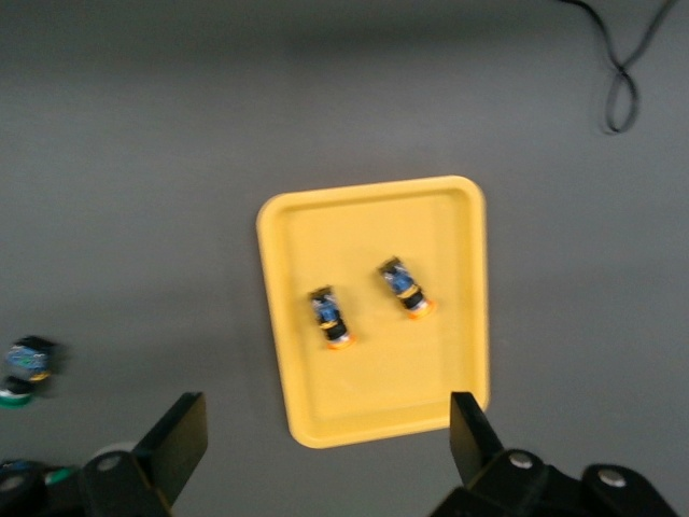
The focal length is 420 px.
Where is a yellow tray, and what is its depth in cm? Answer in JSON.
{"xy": [383, 387], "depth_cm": 57.0}
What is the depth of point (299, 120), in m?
0.48
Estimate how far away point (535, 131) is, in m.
0.51
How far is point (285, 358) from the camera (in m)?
0.51
